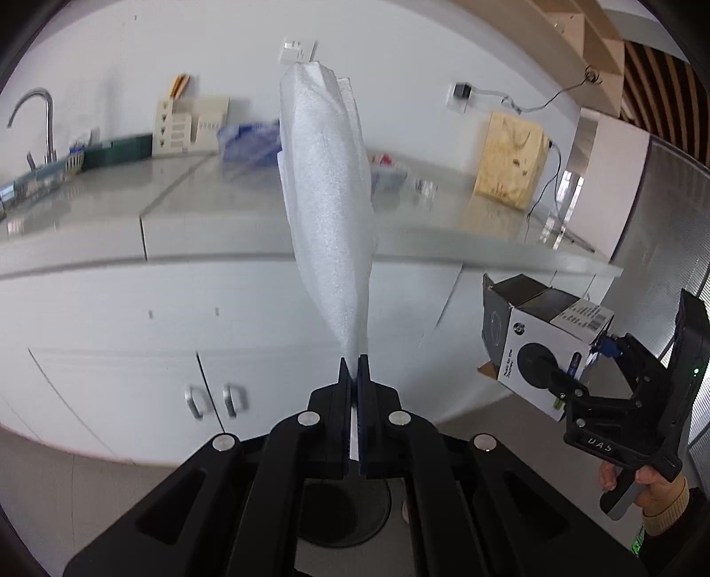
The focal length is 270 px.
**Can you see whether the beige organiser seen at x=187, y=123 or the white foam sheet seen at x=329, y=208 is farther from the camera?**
the beige organiser

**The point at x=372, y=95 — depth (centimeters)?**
71.1 cm

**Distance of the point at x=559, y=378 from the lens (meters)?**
0.152 m

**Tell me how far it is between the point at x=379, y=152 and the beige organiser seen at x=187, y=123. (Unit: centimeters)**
62.3 cm

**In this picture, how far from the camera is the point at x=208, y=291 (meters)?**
0.310 m

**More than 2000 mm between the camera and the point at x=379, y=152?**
nope

